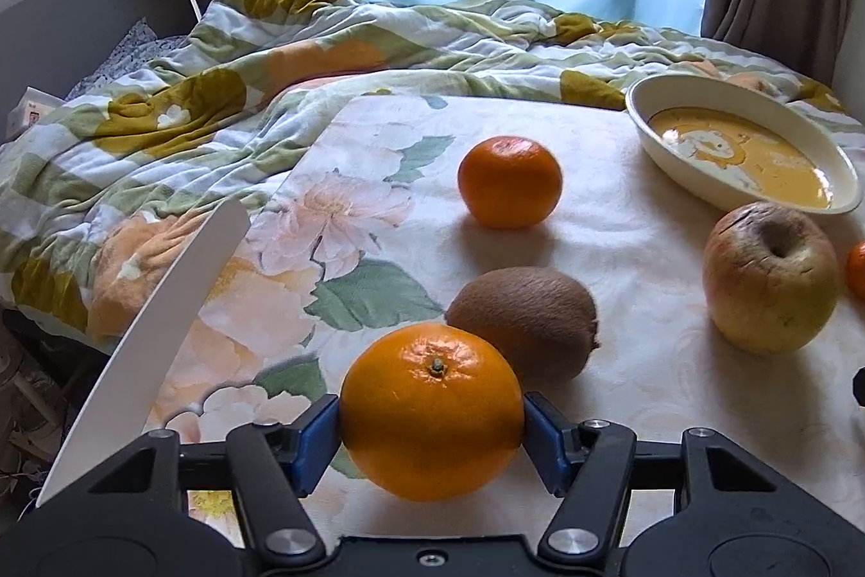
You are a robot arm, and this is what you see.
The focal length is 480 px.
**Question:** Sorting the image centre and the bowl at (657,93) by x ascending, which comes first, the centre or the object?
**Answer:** the centre

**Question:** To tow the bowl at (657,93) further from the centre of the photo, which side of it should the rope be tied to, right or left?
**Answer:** right

